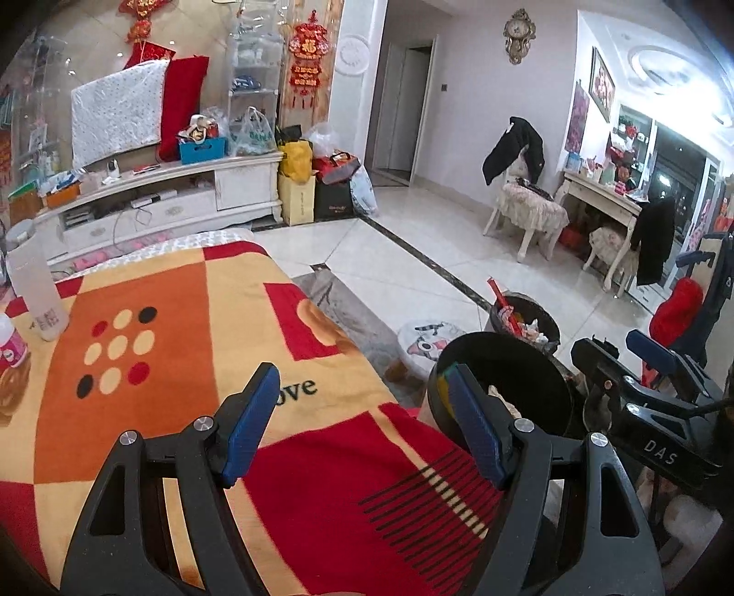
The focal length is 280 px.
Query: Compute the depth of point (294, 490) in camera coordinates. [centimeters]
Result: approx. 17 cm
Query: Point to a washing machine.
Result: This image doesn't seem to have a washing machine in it.
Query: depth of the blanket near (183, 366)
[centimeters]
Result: approx. 24 cm
